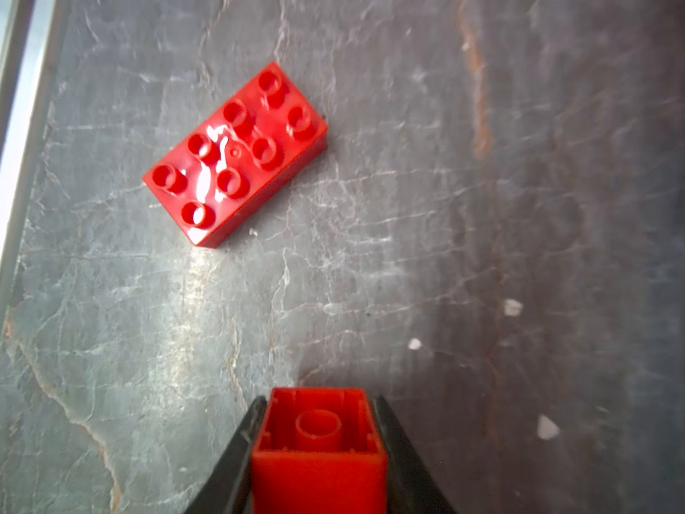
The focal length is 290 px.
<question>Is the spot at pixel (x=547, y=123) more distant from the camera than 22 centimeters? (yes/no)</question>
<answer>No</answer>
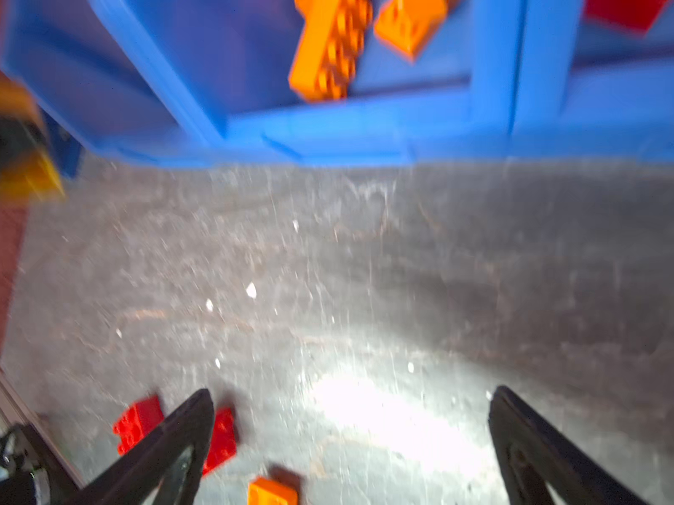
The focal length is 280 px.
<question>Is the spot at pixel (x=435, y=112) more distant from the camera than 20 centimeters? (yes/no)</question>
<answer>No</answer>
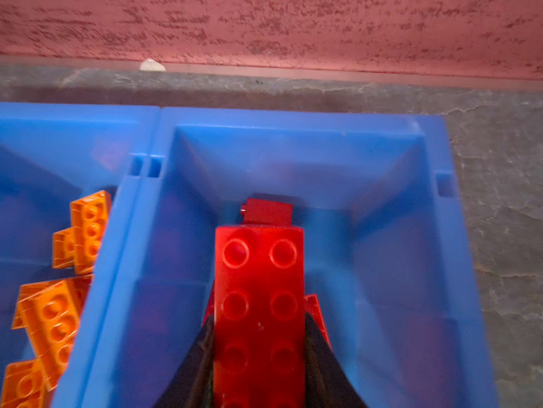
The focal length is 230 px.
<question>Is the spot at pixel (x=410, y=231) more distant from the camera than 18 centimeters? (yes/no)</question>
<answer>No</answer>
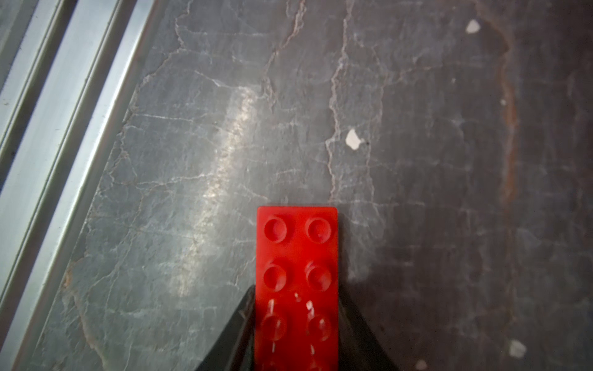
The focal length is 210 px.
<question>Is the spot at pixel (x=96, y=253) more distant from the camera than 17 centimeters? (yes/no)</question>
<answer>No</answer>
